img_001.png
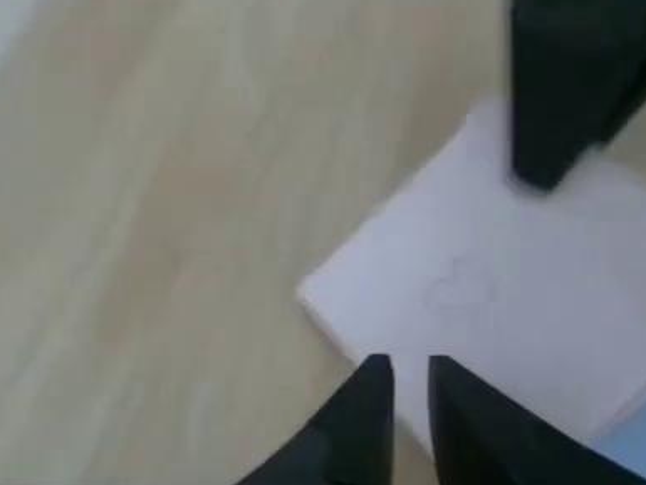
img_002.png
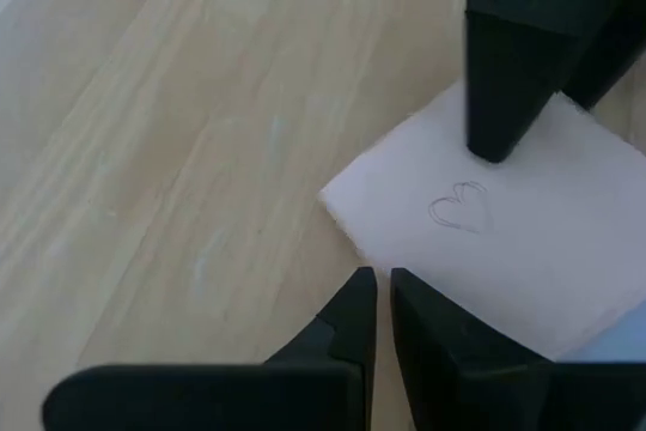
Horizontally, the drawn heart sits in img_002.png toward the right.
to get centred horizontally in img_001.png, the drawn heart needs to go left.
